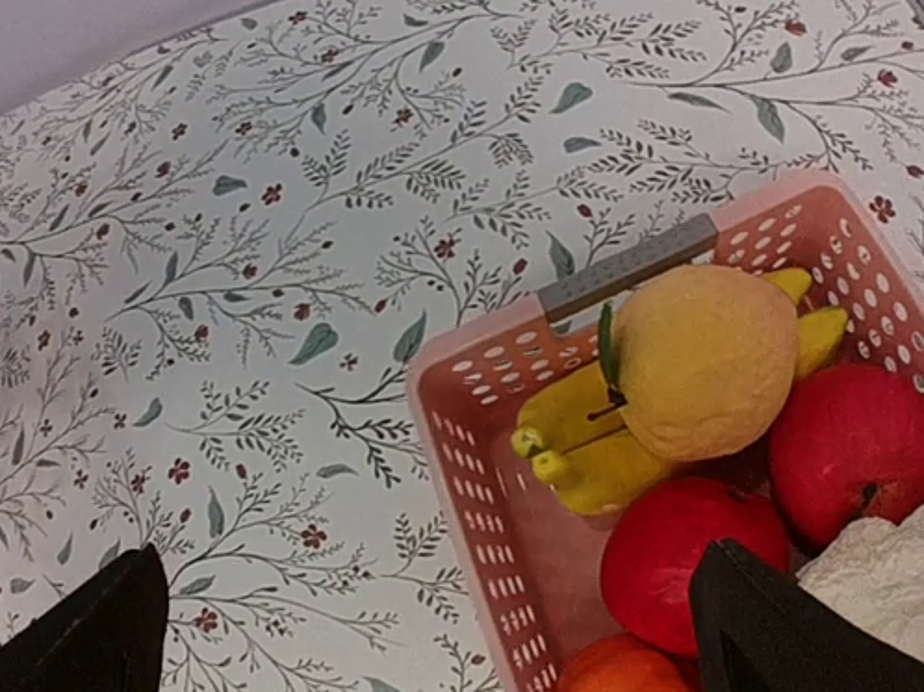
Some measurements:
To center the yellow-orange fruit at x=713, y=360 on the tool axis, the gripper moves 4 in right and 1 in down.
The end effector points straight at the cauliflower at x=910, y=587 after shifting 6 in right and 2 in down.
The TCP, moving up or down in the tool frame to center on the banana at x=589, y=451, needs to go 3 in down.
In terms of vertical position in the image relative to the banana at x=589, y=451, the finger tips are further down.
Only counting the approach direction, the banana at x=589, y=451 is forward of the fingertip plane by 5 in.
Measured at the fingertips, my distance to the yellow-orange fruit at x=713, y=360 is 6 in.
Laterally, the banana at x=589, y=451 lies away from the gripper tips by 3 in right.
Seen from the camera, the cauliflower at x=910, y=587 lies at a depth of 5 in.
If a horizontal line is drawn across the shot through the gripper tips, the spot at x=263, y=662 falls below it.
